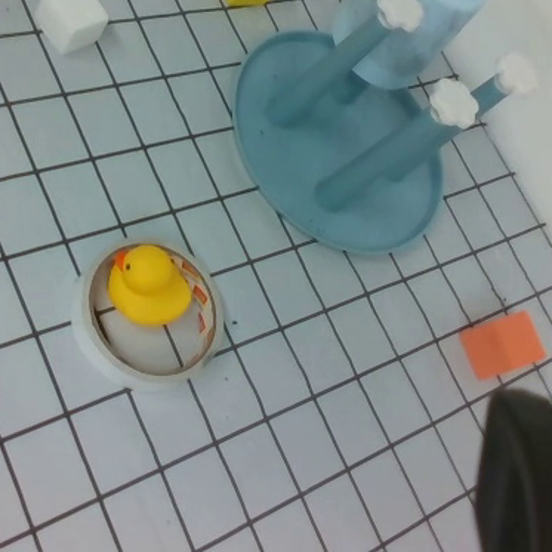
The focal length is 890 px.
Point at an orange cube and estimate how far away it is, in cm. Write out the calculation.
Pixel: (502, 347)
Endpoints: (466, 358), (538, 333)
Span in pixels = sqrt((538 - 466)^2 + (358 - 333)^2) = 76 px
Actual span ≈ 5.2 cm
Distance from the camera = focal length * actual span / span in pixels = 890 * 5.2 / 76 = 60.9 cm
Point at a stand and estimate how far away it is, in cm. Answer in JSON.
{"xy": [344, 190], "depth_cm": 62.2}
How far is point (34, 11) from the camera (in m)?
0.601
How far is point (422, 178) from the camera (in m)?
0.699
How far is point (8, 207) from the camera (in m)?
0.534
